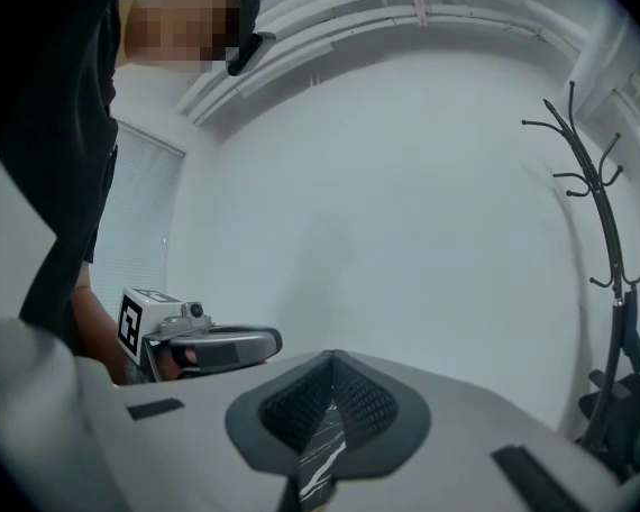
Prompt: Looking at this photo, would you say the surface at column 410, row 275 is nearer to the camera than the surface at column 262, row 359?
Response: No

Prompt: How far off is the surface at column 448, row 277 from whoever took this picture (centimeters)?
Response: Estimated at 53.4 centimetres.

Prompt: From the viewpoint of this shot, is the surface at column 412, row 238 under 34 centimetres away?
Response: No

